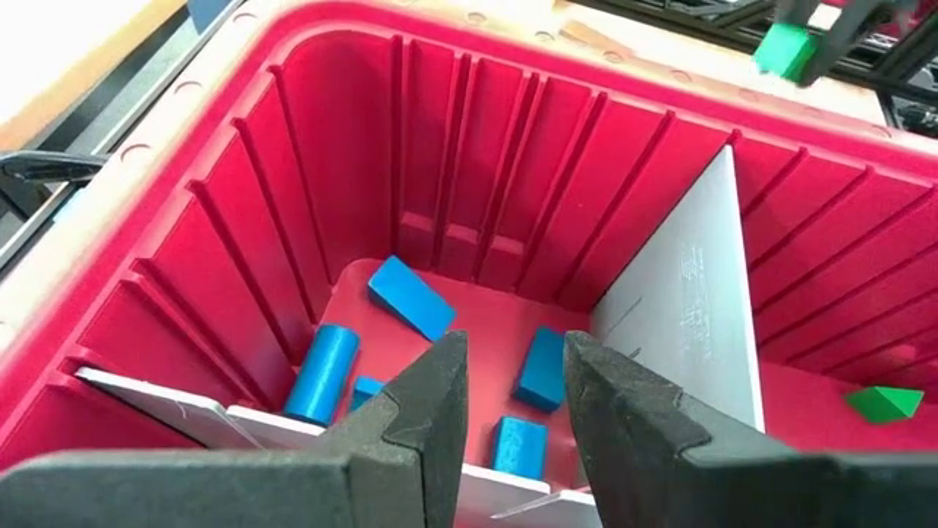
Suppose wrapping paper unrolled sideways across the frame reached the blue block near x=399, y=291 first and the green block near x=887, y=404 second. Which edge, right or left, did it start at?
left
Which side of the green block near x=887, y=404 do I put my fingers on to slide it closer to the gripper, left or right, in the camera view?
right
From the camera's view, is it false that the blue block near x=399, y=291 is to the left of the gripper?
no
